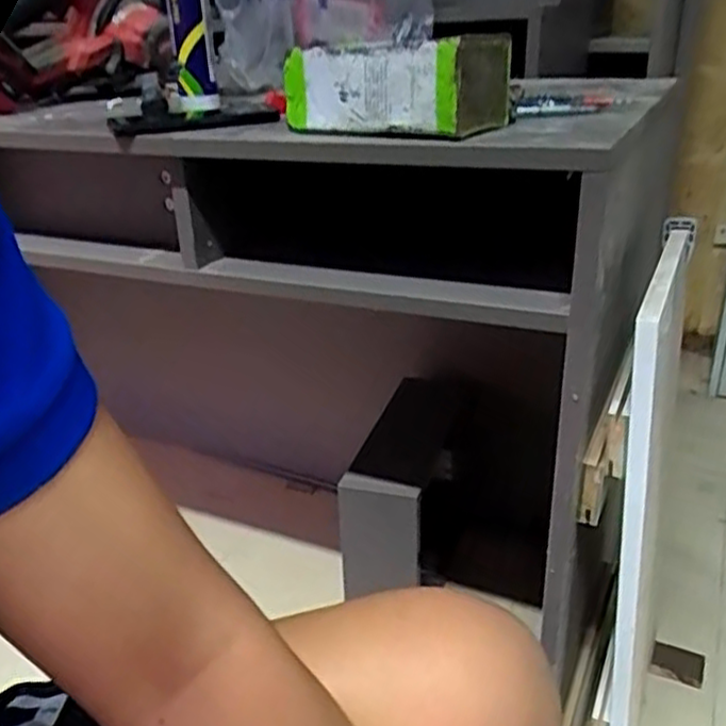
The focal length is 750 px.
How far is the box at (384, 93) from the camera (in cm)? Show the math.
Edges: (284, 86), (509, 86)
True size ≈ 19.7 cm
Apparent size = 509 − 284 = 225 px
Depth = focal length × true size ÷ apparent size = 750 × 19.7 ÷ 225 = 65.7 cm
